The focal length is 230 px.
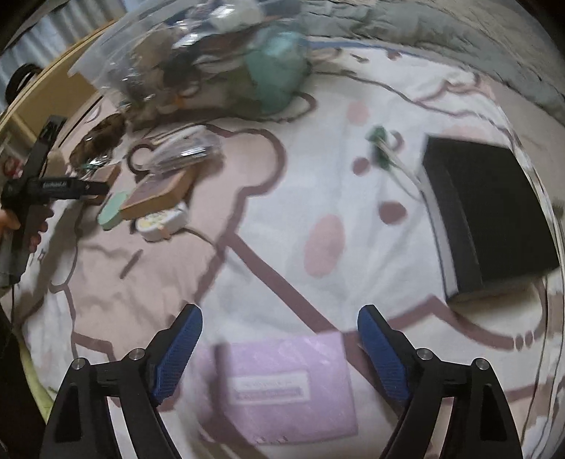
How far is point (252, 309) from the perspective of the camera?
0.469 feet

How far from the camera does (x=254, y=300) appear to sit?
14.6cm

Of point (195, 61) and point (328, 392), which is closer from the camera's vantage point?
point (328, 392)

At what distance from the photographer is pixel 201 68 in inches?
8.22

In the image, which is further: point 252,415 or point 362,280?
point 362,280

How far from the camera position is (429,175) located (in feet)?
0.474

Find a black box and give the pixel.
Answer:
(489, 207)

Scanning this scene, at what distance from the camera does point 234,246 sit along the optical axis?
6.61 inches

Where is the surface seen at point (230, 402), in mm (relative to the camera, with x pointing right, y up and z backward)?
(-33, -106, -108)

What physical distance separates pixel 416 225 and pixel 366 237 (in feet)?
0.142

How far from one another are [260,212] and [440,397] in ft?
0.546

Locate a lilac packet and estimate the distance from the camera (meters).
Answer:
(279, 388), 0.112 meters

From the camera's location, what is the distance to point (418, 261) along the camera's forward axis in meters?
0.139

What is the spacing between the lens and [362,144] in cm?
19.9

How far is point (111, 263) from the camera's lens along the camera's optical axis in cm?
18.0

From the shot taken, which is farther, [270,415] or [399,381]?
[270,415]

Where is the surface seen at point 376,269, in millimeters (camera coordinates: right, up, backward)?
(63, -26, -142)

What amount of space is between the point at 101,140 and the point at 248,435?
47.4 centimetres

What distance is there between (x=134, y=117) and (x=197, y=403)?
442 mm
